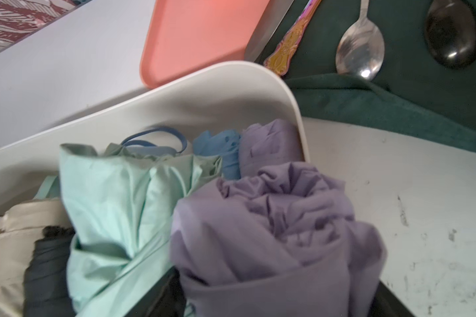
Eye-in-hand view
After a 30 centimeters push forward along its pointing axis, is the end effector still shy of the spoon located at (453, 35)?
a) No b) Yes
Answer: a
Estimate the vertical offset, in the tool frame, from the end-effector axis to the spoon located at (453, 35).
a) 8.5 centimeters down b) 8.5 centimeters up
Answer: b
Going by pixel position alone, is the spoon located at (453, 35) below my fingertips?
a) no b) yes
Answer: a
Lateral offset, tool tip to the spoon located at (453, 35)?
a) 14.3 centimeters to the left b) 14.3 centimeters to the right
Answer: b
